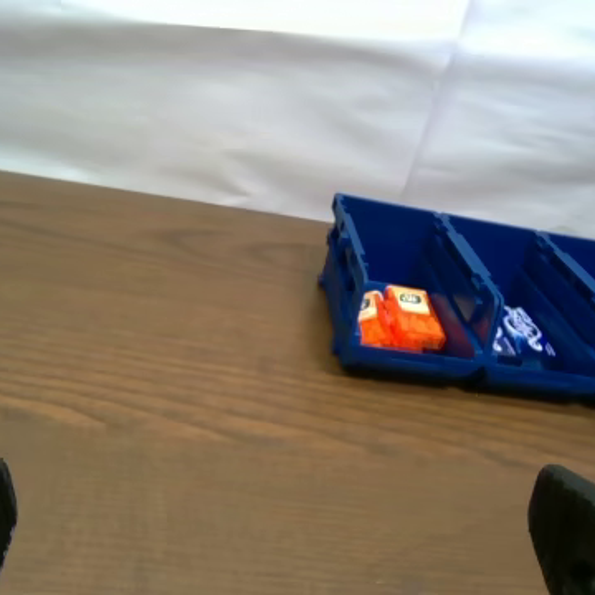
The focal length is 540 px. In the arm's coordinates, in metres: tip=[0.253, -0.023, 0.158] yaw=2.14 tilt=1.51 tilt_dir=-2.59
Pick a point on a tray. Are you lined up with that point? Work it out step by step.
Tray: at (521, 314)
Spot straight below the gripper: below the picture
Gap right in the picture ~ 0.227 m
Gap up in the picture ~ 0.329 m
Picture right, in the arm's axes = (cos(yaw), sin(yaw)) = (cos(2.14), sin(2.14)) = (-0.539, 0.842)
Picture up, in the arm's axes = (-sin(yaw), cos(yaw)) = (-0.842, -0.539)
Move = gap right * picture right + gap up * picture up = 0.227 * (-0.539, 0.842) + 0.329 * (-0.842, -0.539) = (-0.399, 0.014) m
Goal = tip + move = (0.253, -0.023) + (-0.399, 0.014) = (-0.146, -0.009) m
Length of the move = sqrt((-0.399)**2 + 0.014**2) = 0.399 m
Lined up (within 0.02 m)? 0.399 >= 0.02, so no
